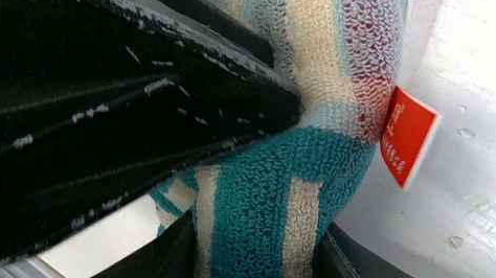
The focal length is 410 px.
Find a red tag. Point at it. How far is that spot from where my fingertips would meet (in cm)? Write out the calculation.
Where the fingertips would meet: at (256, 217), depth ≈ 14.9 cm
Red tag: at (409, 132), depth ≈ 9.4 cm
Forward = object depth - fingertip depth = 9.4 - 14.9 = -5.5 cm
Right of the fingertips ≈ 3.6 cm
Down from the fingertips ≈ -2.6 cm
Distance = √(forward² + right² + down²) = √((-5.5)² + 3.6² + (-2.6)²) = 7.1 cm
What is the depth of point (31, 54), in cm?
6.6
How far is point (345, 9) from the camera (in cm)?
10.4
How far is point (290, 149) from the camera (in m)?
0.101
